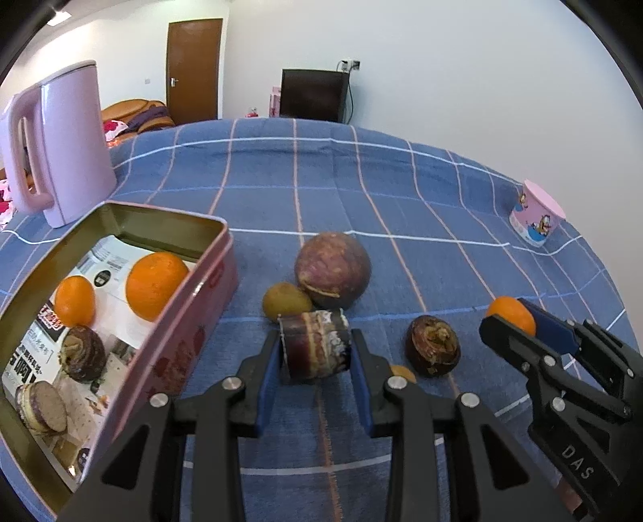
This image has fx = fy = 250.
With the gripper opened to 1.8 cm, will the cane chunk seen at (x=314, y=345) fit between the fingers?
no

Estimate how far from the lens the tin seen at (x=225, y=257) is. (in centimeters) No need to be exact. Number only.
14

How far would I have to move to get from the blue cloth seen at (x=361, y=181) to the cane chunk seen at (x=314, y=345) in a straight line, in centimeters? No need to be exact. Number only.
26

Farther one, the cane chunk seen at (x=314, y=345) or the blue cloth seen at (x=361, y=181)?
blue cloth

